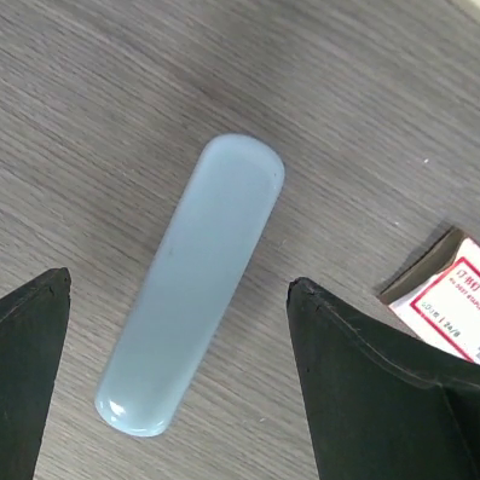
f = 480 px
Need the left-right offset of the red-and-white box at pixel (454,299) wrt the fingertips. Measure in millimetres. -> right 104 millimetres
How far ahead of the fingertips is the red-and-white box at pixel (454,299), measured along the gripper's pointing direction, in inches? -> 0.4 inches
